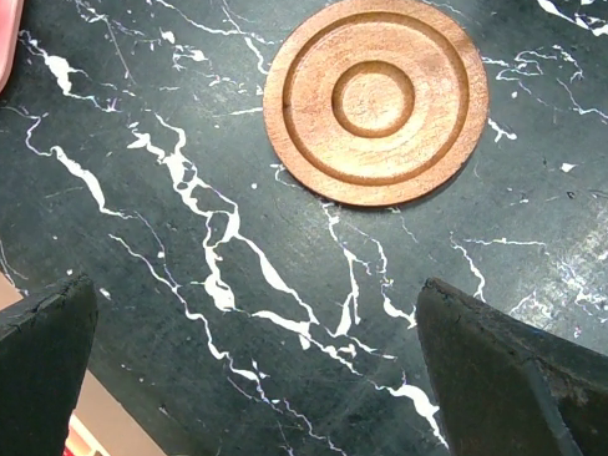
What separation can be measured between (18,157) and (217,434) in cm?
19.1

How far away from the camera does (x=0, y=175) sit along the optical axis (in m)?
0.299

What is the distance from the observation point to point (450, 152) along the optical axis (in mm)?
260

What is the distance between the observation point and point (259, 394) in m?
0.265

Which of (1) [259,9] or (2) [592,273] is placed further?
(1) [259,9]

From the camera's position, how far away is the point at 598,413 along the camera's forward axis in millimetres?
73

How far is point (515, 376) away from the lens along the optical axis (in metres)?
0.095

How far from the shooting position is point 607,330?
0.826 ft

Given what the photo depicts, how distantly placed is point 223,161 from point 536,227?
0.516 ft

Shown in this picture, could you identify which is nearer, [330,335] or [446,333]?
[446,333]

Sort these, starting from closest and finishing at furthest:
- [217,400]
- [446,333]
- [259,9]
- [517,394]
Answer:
[517,394] → [446,333] → [217,400] → [259,9]

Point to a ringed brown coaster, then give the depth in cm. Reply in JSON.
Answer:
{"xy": [376, 99], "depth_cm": 27.3}

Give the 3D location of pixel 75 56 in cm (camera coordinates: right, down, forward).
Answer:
(-13.4, -10.0, 30.3)

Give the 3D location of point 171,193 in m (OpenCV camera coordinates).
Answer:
(-0.072, -0.018, 0.285)

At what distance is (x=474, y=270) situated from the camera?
26.2cm

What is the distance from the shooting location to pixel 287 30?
11.39 inches

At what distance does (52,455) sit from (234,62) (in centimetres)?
22.5

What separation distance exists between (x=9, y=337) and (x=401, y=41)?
0.235m
